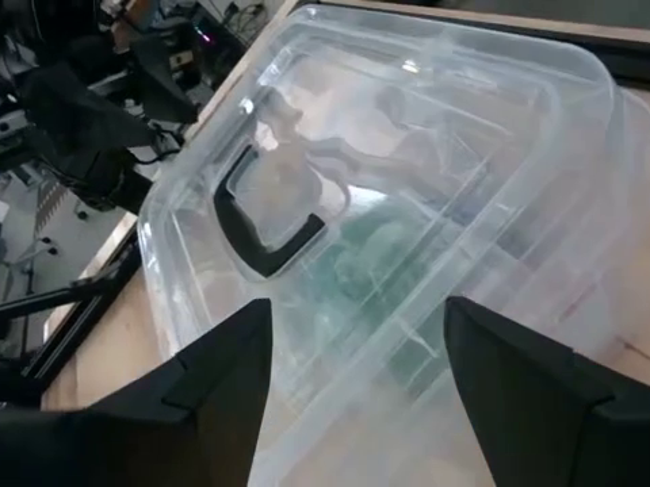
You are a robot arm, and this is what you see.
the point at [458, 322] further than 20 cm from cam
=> no
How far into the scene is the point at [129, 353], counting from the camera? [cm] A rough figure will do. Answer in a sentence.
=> The estimated depth of the point at [129, 353] from the camera is 58 cm.
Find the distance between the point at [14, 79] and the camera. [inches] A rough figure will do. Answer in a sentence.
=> The camera sees the point at [14, 79] at a depth of 11 in.
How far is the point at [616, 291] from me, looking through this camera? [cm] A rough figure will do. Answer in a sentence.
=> The camera sees the point at [616, 291] at a depth of 24 cm.
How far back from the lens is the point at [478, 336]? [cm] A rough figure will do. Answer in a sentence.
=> The point at [478, 336] appears at a camera distance of 9 cm.
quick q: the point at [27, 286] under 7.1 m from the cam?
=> yes
